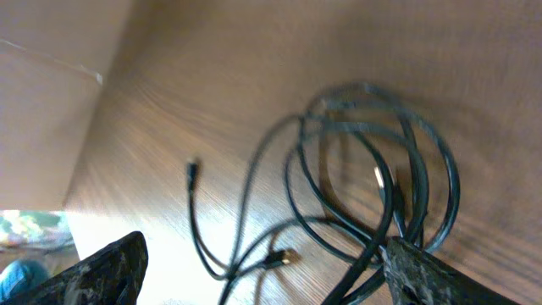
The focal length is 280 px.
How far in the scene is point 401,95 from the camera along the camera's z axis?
218mm

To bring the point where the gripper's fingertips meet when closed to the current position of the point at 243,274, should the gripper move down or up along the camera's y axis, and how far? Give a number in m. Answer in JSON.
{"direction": "down", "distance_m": 0.093}

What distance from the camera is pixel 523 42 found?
0.174 meters

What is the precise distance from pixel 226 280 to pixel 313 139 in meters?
0.180

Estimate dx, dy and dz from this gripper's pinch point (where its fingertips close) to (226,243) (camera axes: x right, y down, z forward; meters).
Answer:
(-0.048, 0.070, 0.218)

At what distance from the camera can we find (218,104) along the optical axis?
37.9 cm

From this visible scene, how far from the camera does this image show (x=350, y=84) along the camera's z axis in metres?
0.251

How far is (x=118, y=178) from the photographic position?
557 mm

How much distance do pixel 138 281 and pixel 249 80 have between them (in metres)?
0.290

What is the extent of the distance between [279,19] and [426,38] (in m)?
0.178

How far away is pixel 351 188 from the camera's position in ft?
0.749

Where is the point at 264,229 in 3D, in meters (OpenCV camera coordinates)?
(-0.004, 0.079, 0.280)

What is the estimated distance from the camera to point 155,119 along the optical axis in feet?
1.639

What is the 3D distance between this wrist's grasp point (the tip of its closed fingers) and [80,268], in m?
0.054

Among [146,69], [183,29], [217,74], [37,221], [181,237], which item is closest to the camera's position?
[181,237]

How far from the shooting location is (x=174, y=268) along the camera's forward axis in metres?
0.367

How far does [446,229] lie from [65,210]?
907 millimetres

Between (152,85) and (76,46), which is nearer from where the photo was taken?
(152,85)

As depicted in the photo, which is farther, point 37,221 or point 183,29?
point 37,221

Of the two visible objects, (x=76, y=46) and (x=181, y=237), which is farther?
(x=76, y=46)

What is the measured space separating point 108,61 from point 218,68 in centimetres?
53.5

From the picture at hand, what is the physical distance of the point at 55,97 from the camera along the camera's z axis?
706 mm

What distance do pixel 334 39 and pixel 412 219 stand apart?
0.601 feet

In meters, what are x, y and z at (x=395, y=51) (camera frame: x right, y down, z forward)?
(0.106, -0.084, 0.229)

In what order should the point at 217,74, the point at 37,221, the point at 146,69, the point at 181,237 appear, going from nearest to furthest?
the point at 181,237 → the point at 217,74 → the point at 146,69 → the point at 37,221

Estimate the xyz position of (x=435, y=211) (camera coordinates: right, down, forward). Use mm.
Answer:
(113, 41, 186)

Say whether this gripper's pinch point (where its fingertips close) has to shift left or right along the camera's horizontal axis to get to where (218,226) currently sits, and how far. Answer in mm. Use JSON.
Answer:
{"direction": "left", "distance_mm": 59}
